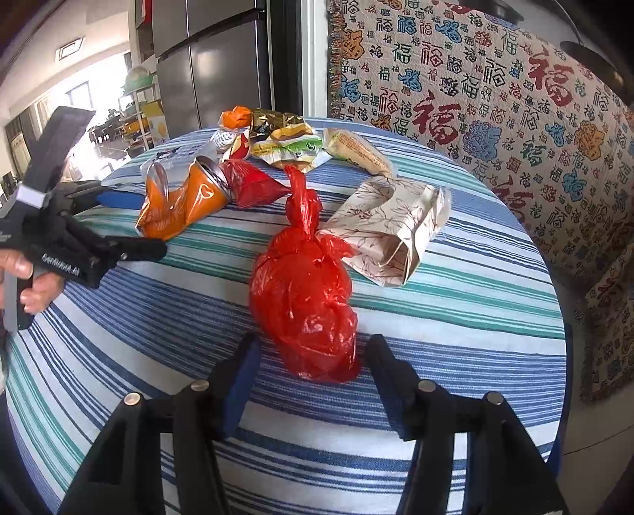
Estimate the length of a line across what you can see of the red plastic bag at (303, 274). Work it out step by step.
Real size ≈ 4.5 cm
Edge pixels: (251, 277), (346, 272)
Size in pixels = √((346 − 251)² + (277 − 272)²) = 95 px
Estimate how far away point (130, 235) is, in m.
0.18
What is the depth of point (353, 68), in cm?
44.9
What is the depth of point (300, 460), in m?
0.09
